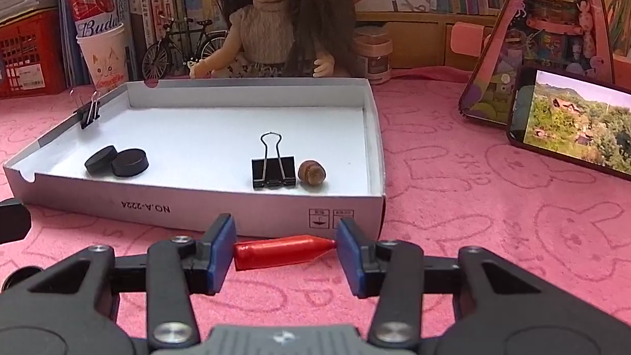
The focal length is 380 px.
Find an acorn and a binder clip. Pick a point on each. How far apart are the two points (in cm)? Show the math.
Acorn: pixel (310, 172), depth ~ 28.6 cm
Binder clip: pixel (271, 172), depth ~ 29.7 cm
Difference in the image plane ~ 3.0 cm
Depth difference = 29.7 - 28.6 = 1.1 cm
Straight-line distance = sqrt(difference in the image plane**2 + depth difference**2) = sqrt(3.0**2 + 1.1**2) = 3.2 cm
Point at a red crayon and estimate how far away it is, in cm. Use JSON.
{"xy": [294, 250], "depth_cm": 12.4}
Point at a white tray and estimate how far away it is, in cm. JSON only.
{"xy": [197, 130], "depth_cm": 39.3}
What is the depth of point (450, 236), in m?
0.226
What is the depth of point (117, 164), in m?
0.310
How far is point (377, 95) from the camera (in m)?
0.477
